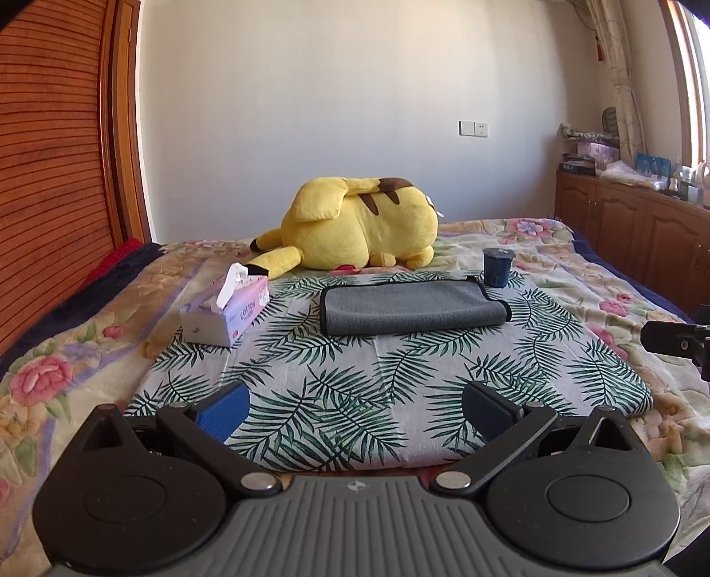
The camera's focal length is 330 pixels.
How much distance separates the camera from the spot at pixel (147, 152)? Round it.

150 centimetres

Give me the depth of the spot at pixel (336, 470). Round it.

27 centimetres

In this image, is the spot at pixel (535, 98) over 260 centimetres away from the camera? Yes or no?

no

